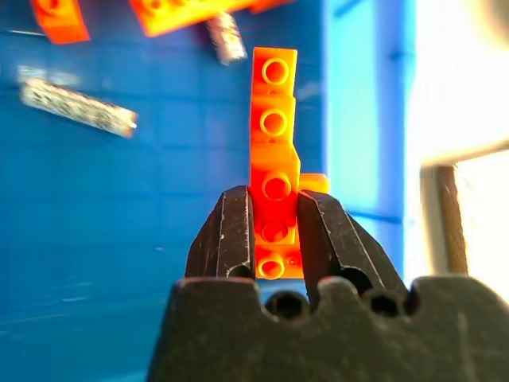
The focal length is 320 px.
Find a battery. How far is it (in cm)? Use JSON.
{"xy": [60, 101], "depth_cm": 15.0}
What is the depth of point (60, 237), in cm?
15.9
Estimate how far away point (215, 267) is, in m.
0.07
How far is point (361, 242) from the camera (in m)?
0.07
